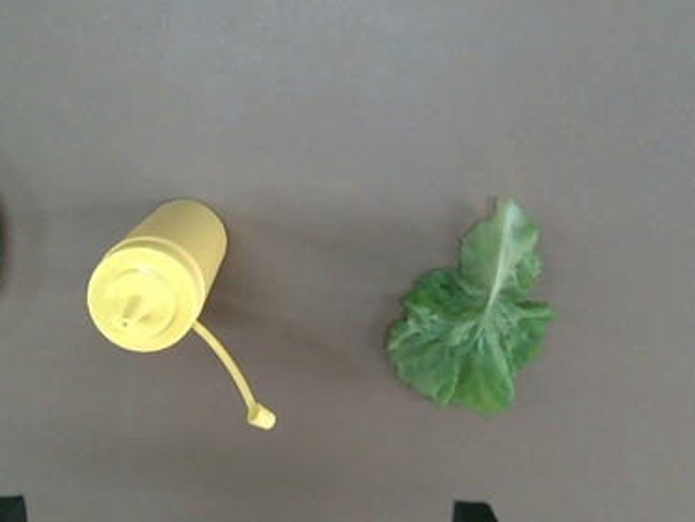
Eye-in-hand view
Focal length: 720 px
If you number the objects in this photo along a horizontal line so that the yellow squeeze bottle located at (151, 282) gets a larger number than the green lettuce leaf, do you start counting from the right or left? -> right
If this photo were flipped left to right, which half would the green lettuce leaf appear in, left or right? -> left
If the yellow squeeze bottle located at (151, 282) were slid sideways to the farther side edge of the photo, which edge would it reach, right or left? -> right
